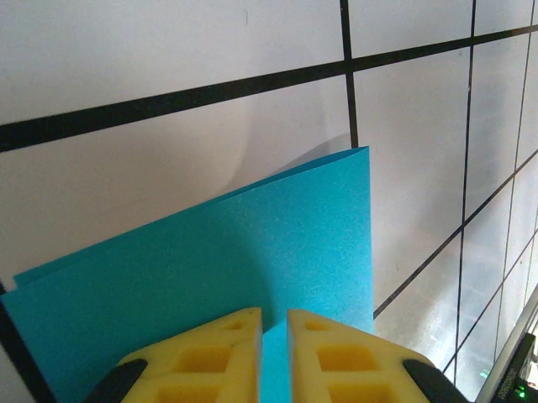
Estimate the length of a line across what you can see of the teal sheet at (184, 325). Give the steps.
True size ≈ 10.1 cm
Opposite edges: (45, 379), (370, 254)
Size in pixels = √((370 − 45)² + (379 − 254)²) = 348 px
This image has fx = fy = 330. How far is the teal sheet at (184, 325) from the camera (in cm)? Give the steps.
Distance = focal length × true size / size in pixels = 330 × 10.1 / 348 = 9.6 cm
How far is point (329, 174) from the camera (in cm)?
10.0
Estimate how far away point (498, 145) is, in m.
0.214
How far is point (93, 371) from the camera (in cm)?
6.6
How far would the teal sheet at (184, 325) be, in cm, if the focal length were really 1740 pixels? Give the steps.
Distance = focal length × true size / size in pixels = 1740 × 10.1 / 348 = 50.5 cm
